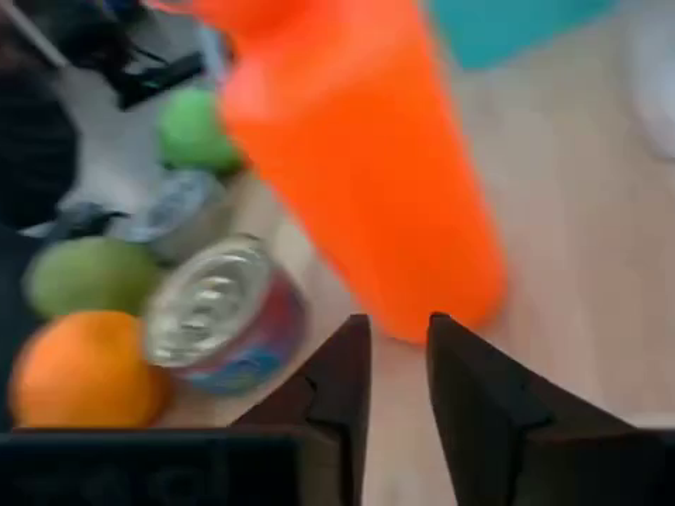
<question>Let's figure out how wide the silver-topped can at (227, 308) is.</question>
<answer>about 76 mm</answer>
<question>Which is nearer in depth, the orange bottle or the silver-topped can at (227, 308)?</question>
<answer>the orange bottle</answer>
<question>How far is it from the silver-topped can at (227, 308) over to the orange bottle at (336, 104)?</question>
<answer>about 141 mm</answer>
